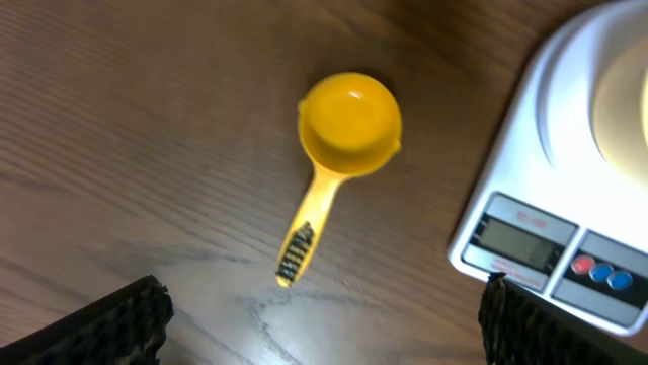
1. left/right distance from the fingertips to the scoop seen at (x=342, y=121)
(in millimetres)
I'd say 12 mm to the right.
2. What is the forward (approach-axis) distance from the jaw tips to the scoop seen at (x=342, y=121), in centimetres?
15.9 cm from the fingertips.
